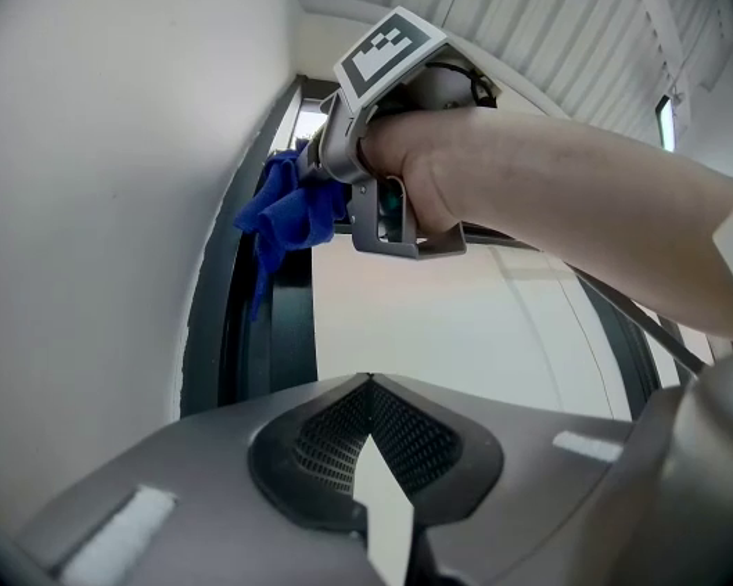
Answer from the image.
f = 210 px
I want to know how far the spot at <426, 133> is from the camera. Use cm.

9.0 centimetres.

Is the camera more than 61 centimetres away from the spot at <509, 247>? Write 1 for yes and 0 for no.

0

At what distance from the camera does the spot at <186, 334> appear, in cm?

12.1 centimetres.

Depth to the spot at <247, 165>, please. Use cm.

22.2 centimetres.

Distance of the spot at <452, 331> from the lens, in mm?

292 millimetres.

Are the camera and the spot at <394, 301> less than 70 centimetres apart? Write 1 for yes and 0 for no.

1

